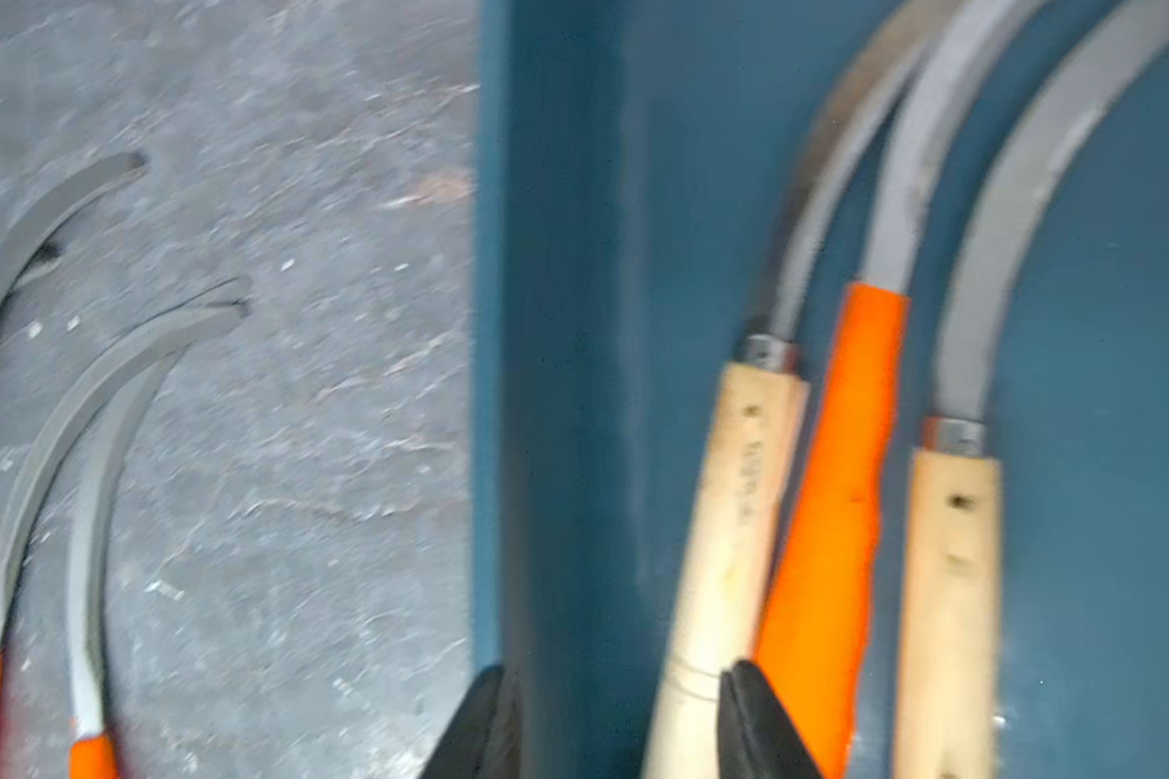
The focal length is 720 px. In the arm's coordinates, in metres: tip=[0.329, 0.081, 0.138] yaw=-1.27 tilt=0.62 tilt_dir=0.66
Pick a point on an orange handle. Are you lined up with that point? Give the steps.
Orange handle: at (820, 605)
Where the gripper would land if lowered vertically: (715, 543)
Offset right in the picture ≈ 0.026 m
Offset up in the picture ≈ -0.013 m
Picture right, in the arm's axes = (cos(yaw), sin(yaw)) = (cos(-1.27), sin(-1.27)) = (0.296, -0.955)
Picture up, in the arm's axes = (-sin(yaw), cos(yaw)) = (0.955, 0.296)
Move = offset right * picture right + offset up * picture up = 0.026 * (0.296, -0.955) + (-0.013) * (0.955, 0.296) = (-0.005, -0.029) m
Goal = tip + move = (0.329, 0.081) + (-0.005, -0.029) = (0.324, 0.052) m
Length of the move = sqrt((-0.005)^2 + (-0.029)^2) = 0.029 m
Lined up (within 0.02 m)? 0.029 >= 0.02, so no
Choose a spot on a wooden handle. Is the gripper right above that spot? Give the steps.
Wooden handle: at (756, 422)
Where the gripper would land if lowered vertically: (715, 543)
Offset right in the picture ≈ 0.010 m
Offset up in the picture ≈ 0.030 m
Picture right, in the arm's axes = (cos(yaw), sin(yaw)) = (cos(-1.27), sin(-1.27)) = (0.296, -0.955)
Picture up, in the arm's axes = (-sin(yaw), cos(yaw)) = (0.955, 0.296)
Move = offset right * picture right + offset up * picture up = 0.010 * (0.296, -0.955) + 0.030 * (0.955, 0.296) = (0.032, -0.001) m
Goal = tip + move = (0.329, 0.081) + (0.032, -0.001) = (0.361, 0.080) m
Length of the move = sqrt(0.032^2 + (-0.001)^2) = 0.032 m
Lined up (within 0.02 m)? 0.032 >= 0.02, so no
